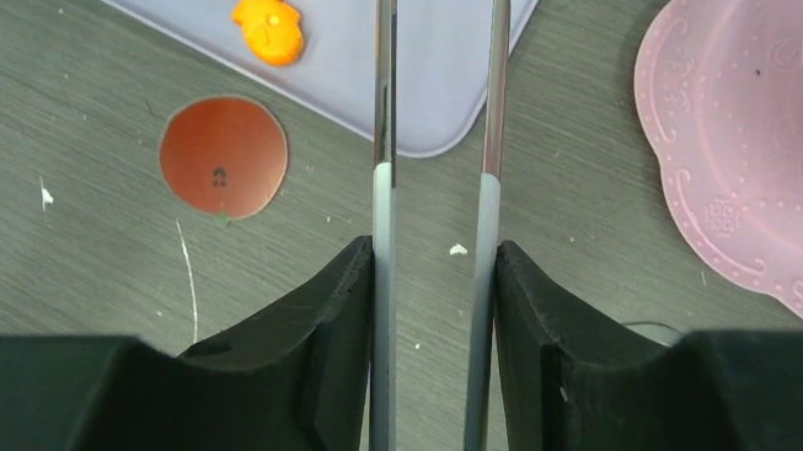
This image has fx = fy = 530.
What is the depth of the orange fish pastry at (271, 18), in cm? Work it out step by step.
Physical size ≈ 3.4 cm
Opposite edges: (242, 30), (295, 10)
Apparent size = √((295 - 242)² + (30 - 10)²) = 57 px
Depth = focal length × physical size / apparent size = 530 × 3.4 / 57 = 31.6 cm
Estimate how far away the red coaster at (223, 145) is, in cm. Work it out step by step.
Physical size ≈ 7.7 cm
Opposite edges: (205, 211), (243, 98)
Apparent size = √((243 - 205)² + (211 - 98)²) = 119 px
Depth = focal length × physical size / apparent size = 530 × 7.7 / 119 = 34.3 cm
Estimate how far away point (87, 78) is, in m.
0.35
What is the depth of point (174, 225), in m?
0.34
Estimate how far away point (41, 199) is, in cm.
35.4
